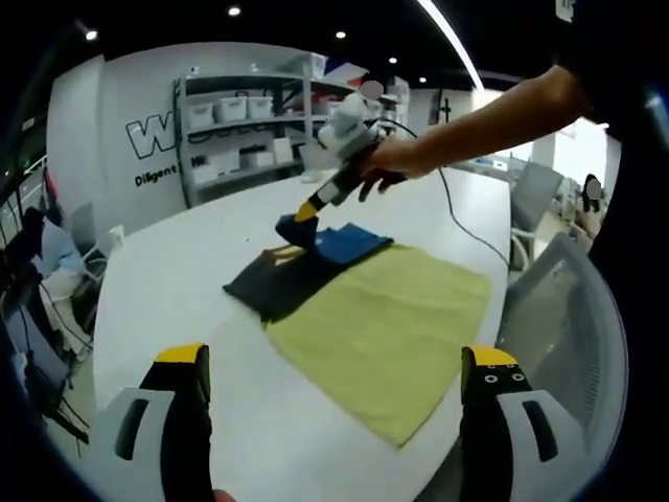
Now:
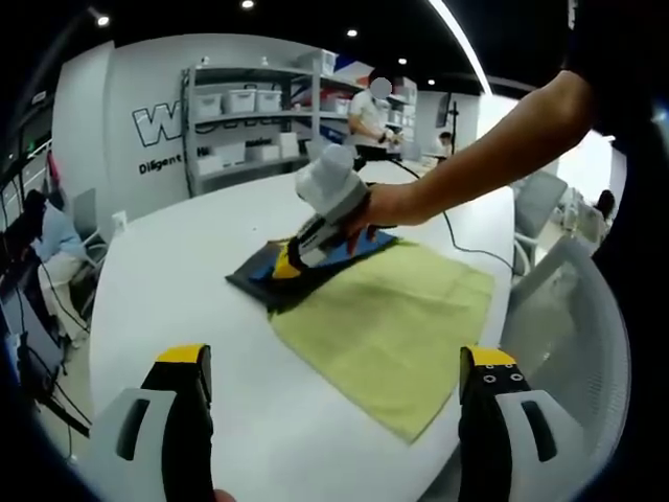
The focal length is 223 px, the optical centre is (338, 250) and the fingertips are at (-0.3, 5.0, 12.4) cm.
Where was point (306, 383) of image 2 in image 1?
[300, 392]
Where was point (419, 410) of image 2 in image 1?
[407, 416]
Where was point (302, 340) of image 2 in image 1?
[296, 348]
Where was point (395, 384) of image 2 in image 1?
[386, 390]
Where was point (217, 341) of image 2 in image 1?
[216, 351]
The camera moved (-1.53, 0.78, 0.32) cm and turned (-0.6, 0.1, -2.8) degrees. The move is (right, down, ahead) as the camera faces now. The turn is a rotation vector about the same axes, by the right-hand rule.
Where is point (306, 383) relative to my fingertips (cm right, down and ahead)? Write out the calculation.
Same point in image 1: (300, 392)
Lens distortion: too large to triangulate
Depth by eye ≈ 21.3 cm
Right of the camera ≈ -3.6 cm
Down from the camera ≈ 14.7 cm
From the fingertips = (right, down, depth) - fingertips = (-3.6, 14.7, 21.3) - (-0.3, 5.0, 12.4) = (-3.3, 9.7, 8.9) cm
Between the fingers? no
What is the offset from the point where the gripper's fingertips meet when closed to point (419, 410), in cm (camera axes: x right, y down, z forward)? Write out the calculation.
Same point in image 1: (407, 416)
Lens distortion: too large to triangulate
Depth by eye ≈ 17.9 cm
Right of the camera ≈ 8.5 cm
Down from the camera ≈ 17.0 cm
From the fingertips = (right, down, depth) - fingertips = (8.5, 17.0, 17.9) - (-0.3, 5.0, 12.4) = (8.8, 12.0, 5.5) cm
Between the fingers? no
